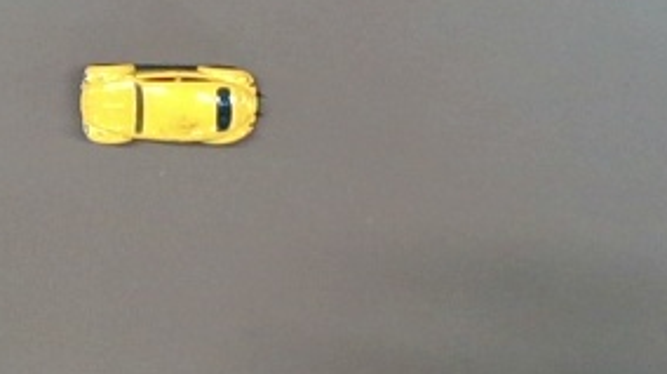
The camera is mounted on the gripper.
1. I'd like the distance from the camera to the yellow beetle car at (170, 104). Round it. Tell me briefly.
The yellow beetle car at (170, 104) lies at roughly 21 inches from the camera.
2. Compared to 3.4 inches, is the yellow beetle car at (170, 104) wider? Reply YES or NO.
NO
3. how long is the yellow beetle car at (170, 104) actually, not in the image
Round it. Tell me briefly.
Physically, the yellow beetle car at (170, 104) is about 4 inches in length.
